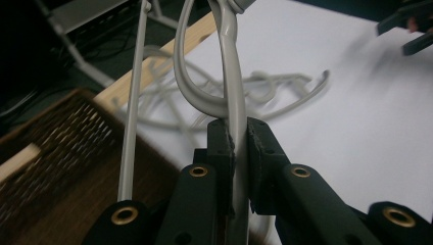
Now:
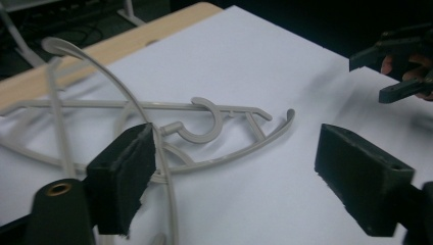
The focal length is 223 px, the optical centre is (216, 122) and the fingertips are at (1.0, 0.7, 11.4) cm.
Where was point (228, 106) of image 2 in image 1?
[278, 75]
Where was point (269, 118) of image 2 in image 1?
[309, 80]
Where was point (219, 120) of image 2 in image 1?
[273, 86]
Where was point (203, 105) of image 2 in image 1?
[260, 77]
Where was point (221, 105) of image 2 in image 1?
[273, 75]
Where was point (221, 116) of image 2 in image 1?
[274, 83]
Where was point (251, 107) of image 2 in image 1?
[296, 73]
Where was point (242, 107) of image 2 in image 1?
[288, 74]
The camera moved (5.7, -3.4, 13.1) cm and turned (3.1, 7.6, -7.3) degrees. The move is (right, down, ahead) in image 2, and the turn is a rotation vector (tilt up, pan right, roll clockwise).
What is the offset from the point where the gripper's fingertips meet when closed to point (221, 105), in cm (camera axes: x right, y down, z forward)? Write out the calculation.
In image 1: (273, 75)
Lens distortion: small
With the camera's turn undone = (273, 75) rotated by (-3.1, -7.6, 7.3) degrees = (247, 94)
Disparity in x = 247 − 221 = 26 px
Pixels from centre = 247 − 216 = 31 px
Depth = (focal length × move right − pixels from centre × move ahead) / disparity = (223 × 5.7 − 31 × 13.1) / 26 = (1271.1 − 406.1) / 26 = 865 / 26 = 33.3 cm
Right of the camera = (x − centre x) × depth / focal length = (221 − 216) × 33.3 / 223 = 0.7 cm
Down from the camera = (y − centre y) × depth / focal length = (105 − 122) × 33.3 / 223 = -2.5 cm
From the fingertips = (right, down, depth) − fingertips = (0.7, -2.5, 33.3) − (1.0, 0.7, 11.4) = (-0.3, -3.2, 21.9) cm
If I closed now, would that point be between the fingertips? no
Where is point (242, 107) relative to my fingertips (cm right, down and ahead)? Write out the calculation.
In image 1: (288, 74)
Lens distortion: small, but there's too little parallax to triangulate reliably
Depth ≈ 33.1 cm
Right of the camera = (x − centre x) × depth / focal length = (242 − 216) × 33.1 / 223 = 3.9 cm
Down from the camera = (y − centre y) × depth / focal length = (107 − 122) × 33.1 / 223 = -2.2 cm
From the fingertips = (right, down, depth) − fingertips = (3.9, -2.2, 33.1) − (1.0, 0.7, 11.4) = (2.9, -2.9, 21.7) cm
If I closed now, would that point be between the fingertips? no
